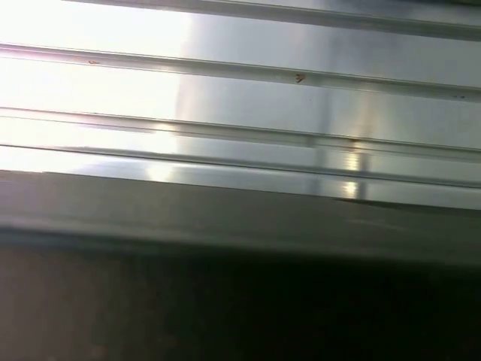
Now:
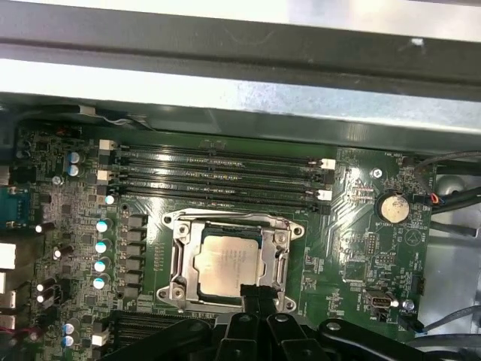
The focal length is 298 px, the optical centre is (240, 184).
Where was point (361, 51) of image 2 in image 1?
moved
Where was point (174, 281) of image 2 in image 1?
out of view
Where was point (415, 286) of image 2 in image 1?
out of view
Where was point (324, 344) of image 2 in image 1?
on the gripper
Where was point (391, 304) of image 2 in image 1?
out of view
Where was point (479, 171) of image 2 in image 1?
out of view
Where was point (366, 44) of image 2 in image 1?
moved
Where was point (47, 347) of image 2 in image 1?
out of view
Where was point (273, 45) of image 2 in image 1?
moved
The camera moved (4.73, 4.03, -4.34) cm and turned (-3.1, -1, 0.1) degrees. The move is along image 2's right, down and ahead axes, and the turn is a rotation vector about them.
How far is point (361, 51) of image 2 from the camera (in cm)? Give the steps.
Same point in image 1: it moved, so can't triangulate
Depth ~ 6.2 cm
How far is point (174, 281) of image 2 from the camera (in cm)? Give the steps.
Same point in image 1: out of view, so can't triangulate
Depth ~ 21.6 cm
